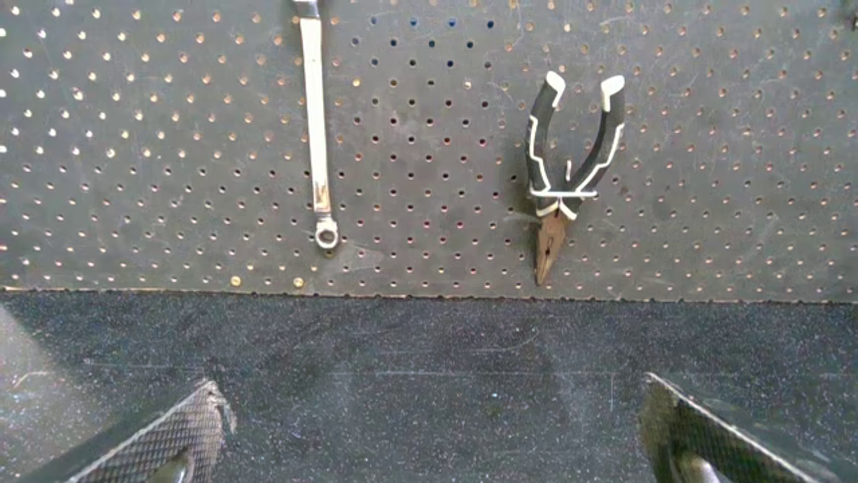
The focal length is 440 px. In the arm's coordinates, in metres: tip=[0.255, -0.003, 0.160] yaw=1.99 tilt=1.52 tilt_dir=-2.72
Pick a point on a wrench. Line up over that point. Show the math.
Wrench: at (315, 121)
Where the gripper would land: below the image
Offset right in the image ≈ -0.090 m
Offset up in the image ≈ 0.240 m
Image right, in the arm's axes = (cos(yaw), sin(yaw)) = (cos(1.99), sin(1.99)) = (-0.407, 0.913)
Image up, in the arm's axes = (-sin(yaw), cos(yaw)) = (-0.913, -0.407)
Move = offset right × image right + offset up × image up = -0.090 × (-0.407, 0.913) + 0.240 × (-0.913, -0.407) = (-0.182, -0.180) m
Goal = tip + move = (0.255, -0.003) + (-0.182, -0.180) = (0.073, -0.183) m
Length of the move = √((-0.182)² + (-0.180)²) = 0.256 m
Lined up to begin with (within 0.02 m)? 0.256 ≥ 0.02, so no
